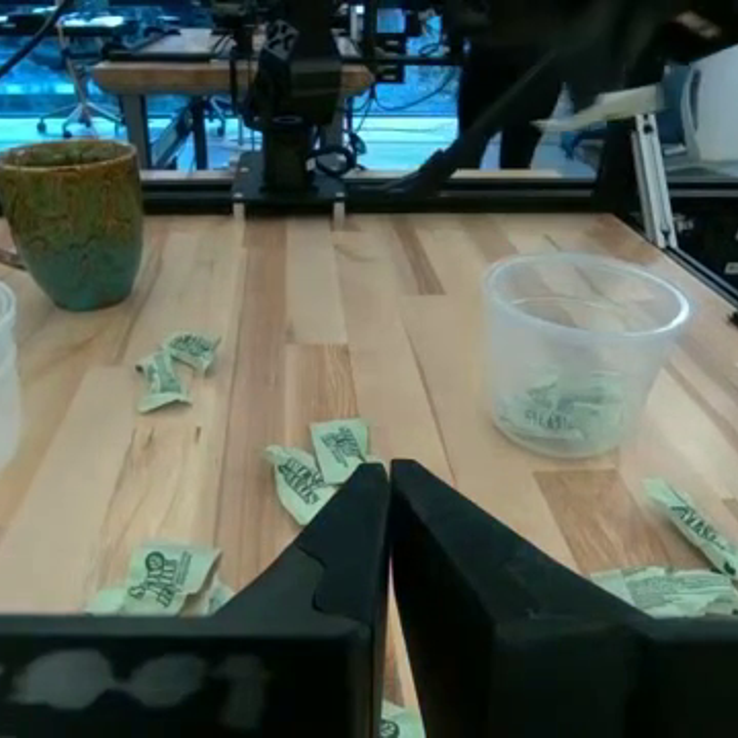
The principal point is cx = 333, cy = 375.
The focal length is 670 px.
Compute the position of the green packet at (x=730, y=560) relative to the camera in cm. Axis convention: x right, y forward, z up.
(18.6, 30.7, -8.6)

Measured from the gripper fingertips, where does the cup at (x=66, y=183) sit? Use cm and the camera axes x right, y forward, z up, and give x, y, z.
(-20.0, 36.2, 15.7)

